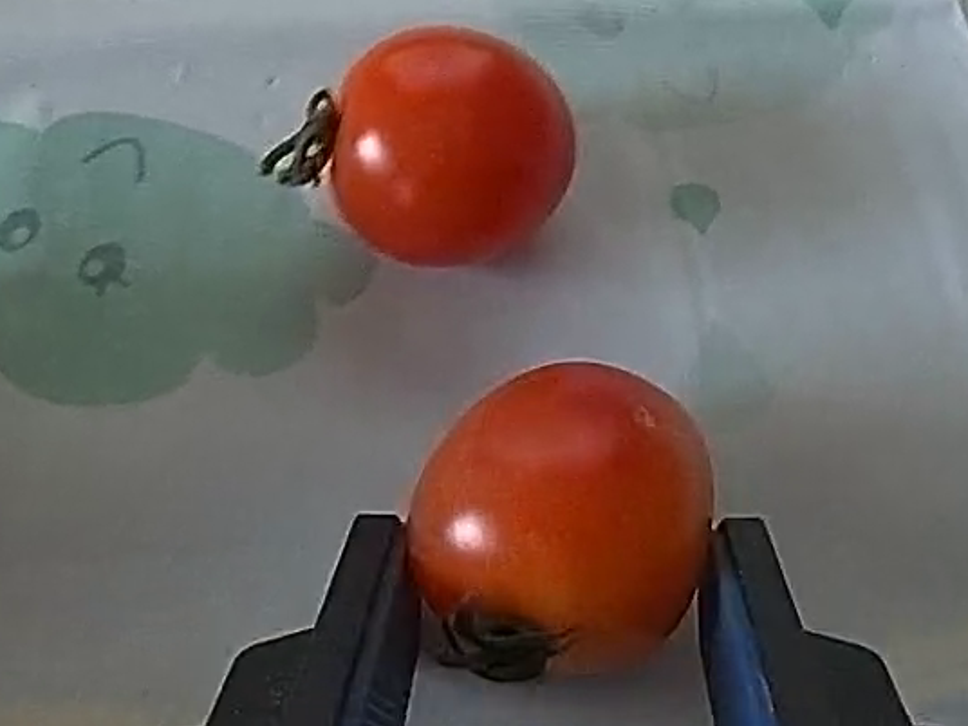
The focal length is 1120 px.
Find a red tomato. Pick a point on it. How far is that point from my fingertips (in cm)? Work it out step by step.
Where the fingertips would meet: at (559, 556), depth ≈ 13.1 cm
Red tomato: at (564, 502), depth ≈ 10.7 cm
Forward = object depth − fingertip depth = 10.7 − 13.1 = -2.4 cm
Right of the fingertips ≈ 0.1 cm
Down from the fingertips ≈ -1.2 cm
Distance = √(forward² + right² + down²) = √((-2.4)² + 0.1² + (-1.2)²) = 2.7 cm
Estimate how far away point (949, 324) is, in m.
0.154
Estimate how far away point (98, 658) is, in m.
0.117
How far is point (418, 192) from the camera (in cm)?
13.1
